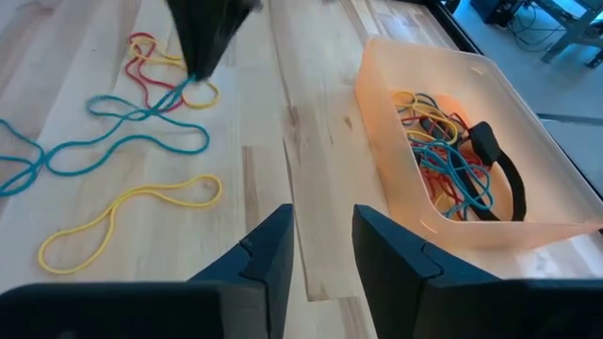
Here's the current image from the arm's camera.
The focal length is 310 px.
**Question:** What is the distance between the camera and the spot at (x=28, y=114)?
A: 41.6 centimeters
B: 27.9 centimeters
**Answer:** B

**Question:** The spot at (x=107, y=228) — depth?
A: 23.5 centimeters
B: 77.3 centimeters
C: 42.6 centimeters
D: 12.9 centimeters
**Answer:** A

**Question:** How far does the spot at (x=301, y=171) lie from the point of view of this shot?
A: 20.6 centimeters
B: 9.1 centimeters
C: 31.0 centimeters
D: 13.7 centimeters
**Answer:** C

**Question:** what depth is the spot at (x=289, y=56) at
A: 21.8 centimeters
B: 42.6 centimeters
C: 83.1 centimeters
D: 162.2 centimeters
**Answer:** B

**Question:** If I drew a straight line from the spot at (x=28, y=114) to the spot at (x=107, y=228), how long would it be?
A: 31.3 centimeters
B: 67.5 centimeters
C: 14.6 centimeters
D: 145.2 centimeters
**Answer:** C

